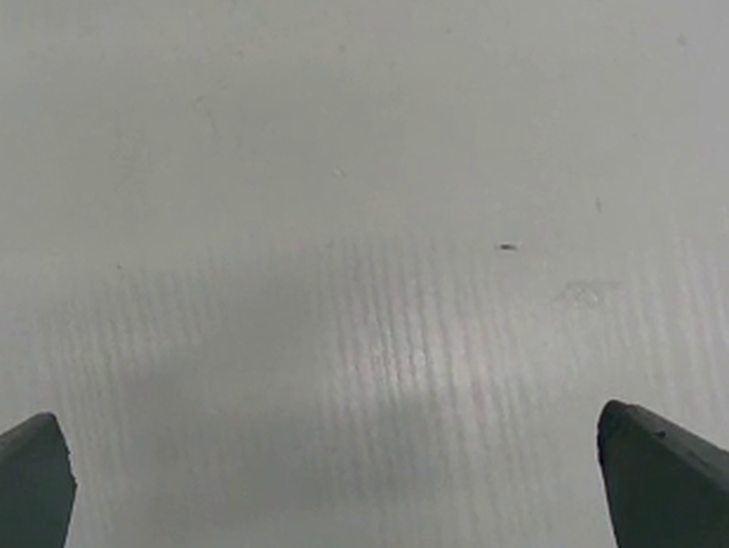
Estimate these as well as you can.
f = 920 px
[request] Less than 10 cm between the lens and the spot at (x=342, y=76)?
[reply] no
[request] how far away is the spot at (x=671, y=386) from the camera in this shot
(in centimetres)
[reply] around 24.0 cm
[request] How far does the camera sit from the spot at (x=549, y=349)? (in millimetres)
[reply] around 239 mm
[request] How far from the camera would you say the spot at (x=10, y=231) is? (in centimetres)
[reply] around 22.9 cm
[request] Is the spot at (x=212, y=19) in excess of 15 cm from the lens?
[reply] yes
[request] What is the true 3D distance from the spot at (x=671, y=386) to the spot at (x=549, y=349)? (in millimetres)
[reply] around 34 mm
